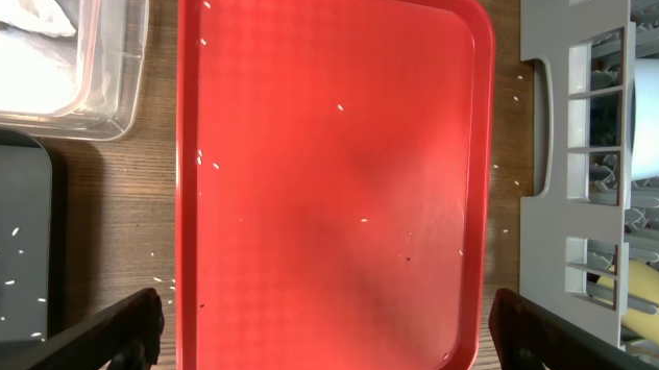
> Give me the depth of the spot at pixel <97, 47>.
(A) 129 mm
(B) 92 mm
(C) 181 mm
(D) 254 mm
D
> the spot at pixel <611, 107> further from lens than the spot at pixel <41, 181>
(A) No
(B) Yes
B
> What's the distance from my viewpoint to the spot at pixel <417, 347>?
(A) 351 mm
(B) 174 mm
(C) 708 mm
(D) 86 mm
A
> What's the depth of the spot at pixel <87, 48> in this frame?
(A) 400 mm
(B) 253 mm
B
